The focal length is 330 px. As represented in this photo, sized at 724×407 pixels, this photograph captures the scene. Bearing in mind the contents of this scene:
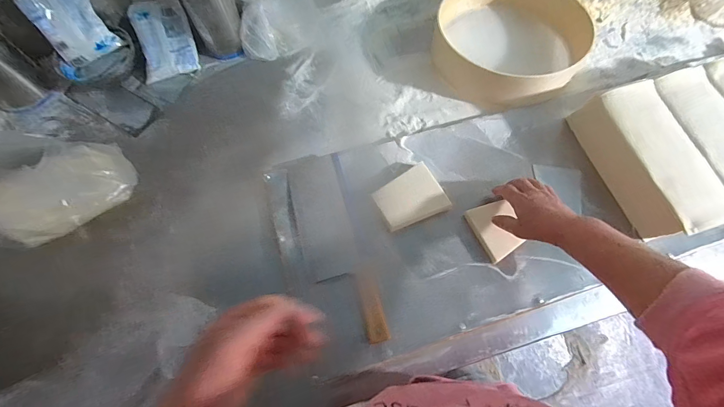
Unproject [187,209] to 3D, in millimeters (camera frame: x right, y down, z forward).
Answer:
(-314, 11, 592)

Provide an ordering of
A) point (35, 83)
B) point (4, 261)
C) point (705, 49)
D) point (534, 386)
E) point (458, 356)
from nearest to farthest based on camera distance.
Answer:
point (458, 356)
point (4, 261)
point (35, 83)
point (705, 49)
point (534, 386)

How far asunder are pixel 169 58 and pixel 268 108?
0.227m

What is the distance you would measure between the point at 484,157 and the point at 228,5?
565mm

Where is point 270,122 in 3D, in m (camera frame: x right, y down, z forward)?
(-0.180, -0.159, 0.645)

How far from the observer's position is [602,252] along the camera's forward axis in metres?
0.394

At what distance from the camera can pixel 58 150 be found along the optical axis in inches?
20.36

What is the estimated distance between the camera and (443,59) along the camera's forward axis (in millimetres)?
675

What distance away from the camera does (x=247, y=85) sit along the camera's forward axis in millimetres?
674

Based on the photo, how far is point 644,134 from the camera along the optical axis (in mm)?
546

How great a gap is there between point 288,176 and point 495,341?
0.435 meters

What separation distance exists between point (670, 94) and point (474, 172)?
0.368 meters

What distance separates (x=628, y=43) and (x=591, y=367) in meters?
1.179

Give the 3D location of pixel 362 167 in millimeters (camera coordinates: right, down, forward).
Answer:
(1, -64, 585)

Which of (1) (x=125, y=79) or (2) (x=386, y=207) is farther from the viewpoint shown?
(1) (x=125, y=79)

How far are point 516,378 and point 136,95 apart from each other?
1471mm

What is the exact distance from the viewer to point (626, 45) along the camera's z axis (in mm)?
766

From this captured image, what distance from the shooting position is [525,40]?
747 millimetres

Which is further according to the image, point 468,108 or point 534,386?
point 534,386

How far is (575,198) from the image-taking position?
592mm

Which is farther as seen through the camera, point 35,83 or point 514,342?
point 35,83

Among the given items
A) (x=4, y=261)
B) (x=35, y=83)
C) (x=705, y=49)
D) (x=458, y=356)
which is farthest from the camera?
(x=705, y=49)

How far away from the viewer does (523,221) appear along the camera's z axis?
0.477 m
